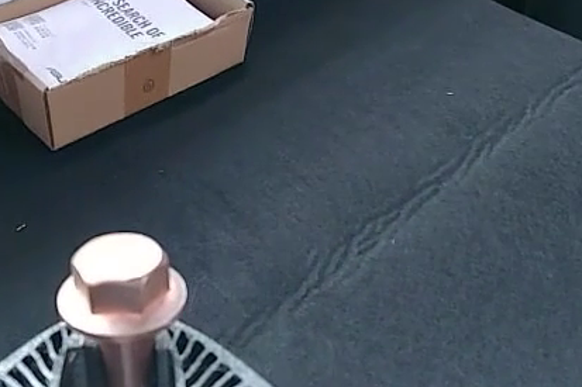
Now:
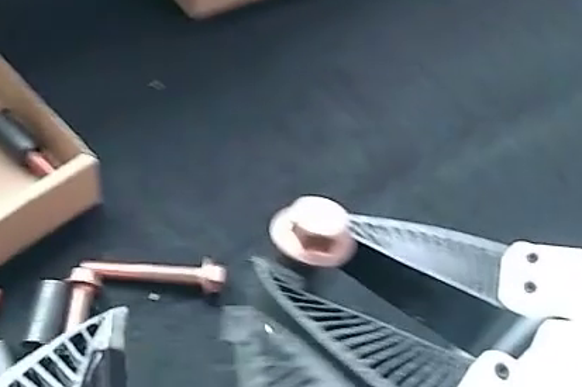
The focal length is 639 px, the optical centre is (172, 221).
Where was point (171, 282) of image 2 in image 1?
hidden
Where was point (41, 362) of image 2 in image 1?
on the gripper
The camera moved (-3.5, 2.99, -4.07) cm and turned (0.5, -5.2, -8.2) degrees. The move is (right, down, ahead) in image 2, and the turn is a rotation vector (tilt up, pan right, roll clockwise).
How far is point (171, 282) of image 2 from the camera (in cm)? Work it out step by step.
Same point in image 1: hidden, so can't triangulate
Depth by eye ≈ 33.7 cm
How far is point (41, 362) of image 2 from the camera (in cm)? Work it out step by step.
Same point in image 1: it moves with the camera, so can't triangulate
Depth by eye ≈ 11.2 cm
